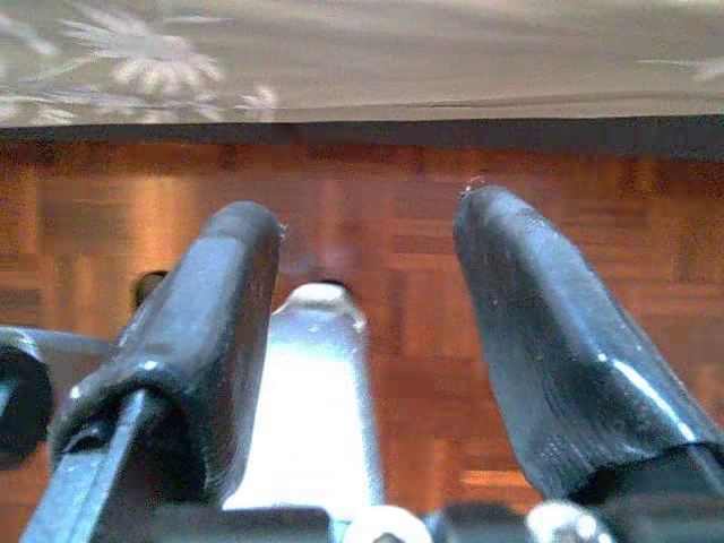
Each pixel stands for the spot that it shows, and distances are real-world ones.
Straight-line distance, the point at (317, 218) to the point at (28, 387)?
approx. 41.1 cm
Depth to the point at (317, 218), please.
approx. 66.0 cm
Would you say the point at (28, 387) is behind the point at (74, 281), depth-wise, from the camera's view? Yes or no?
no
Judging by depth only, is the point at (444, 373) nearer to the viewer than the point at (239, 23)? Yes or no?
no
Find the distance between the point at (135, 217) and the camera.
approx. 64.6 cm
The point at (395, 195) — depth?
approx. 66.3 cm
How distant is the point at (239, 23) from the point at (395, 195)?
approx. 38.5 cm
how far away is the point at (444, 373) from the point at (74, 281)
approx. 57.4 cm
